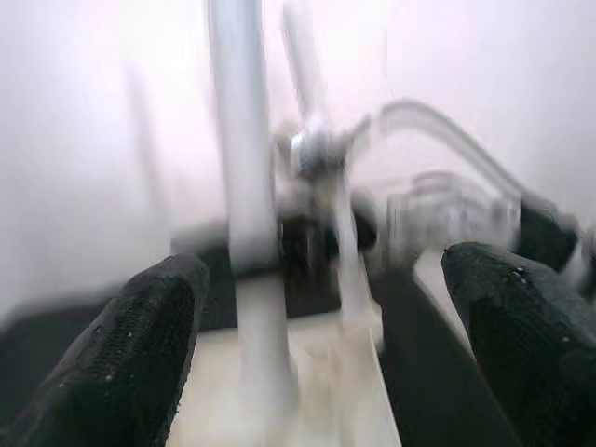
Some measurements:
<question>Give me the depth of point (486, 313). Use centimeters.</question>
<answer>Around 8 centimeters.</answer>
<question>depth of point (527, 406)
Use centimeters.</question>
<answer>Depth: 7 centimeters.</answer>
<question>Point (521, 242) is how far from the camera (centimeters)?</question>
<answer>32 centimeters.</answer>
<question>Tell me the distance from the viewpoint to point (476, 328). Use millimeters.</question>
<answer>Estimated at 82 millimeters.</answer>
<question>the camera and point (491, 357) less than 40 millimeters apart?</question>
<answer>no</answer>
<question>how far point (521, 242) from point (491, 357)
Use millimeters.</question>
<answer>The distance is about 286 millimeters.</answer>
